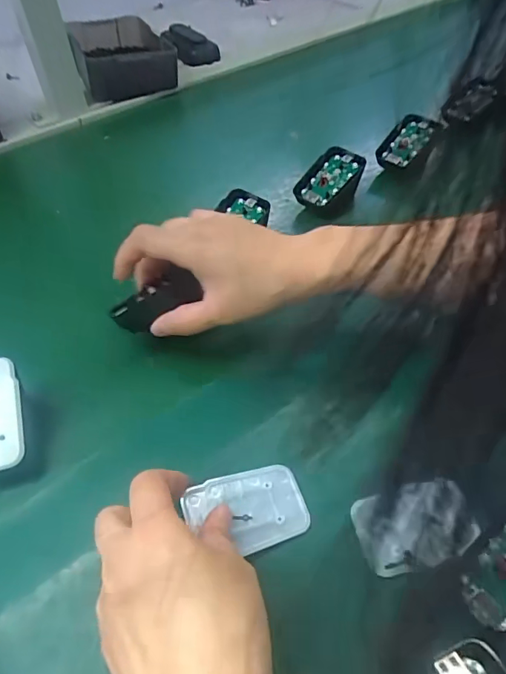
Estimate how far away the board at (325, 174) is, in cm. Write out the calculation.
Endpoints: (354, 153), (306, 207)
Real size ≈ 7.0 cm
Apparent size = √((354 - 306)² + (207 - 153)²) = 72 px
Focal length ≈ 460 px
Depth = focal length × real size / apparent size = 460 × 7.0 / 72 = 44.7 cm
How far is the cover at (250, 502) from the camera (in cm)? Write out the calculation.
Endpoints: (185, 523), (296, 480)
Real size ≈ 6.9 cm
Apparent size = √((296 - 185)² + (523 - 480)²) = 119 px
Depth = focal length × real size / apparent size = 460 × 6.9 / 119 = 26.7 cm
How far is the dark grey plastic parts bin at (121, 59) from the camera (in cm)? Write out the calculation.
Endpoints: (73, 57), (177, 57)
Real size ≈ 13.4 cm
Apparent size = 177 - 73 = 104 px
Depth = focal length × real size / apparent size = 460 × 13.4 / 104 = 59.3 cm
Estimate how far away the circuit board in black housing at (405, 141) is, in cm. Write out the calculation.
Endpoints: (427, 118), (384, 169)
Real size ≈ 7.1 cm
Apparent size = √((427 - 384)² + (169 - 118)²) = 67 px
Depth = focal length × real size / apparent size = 460 × 7.1 / 67 = 48.7 cm
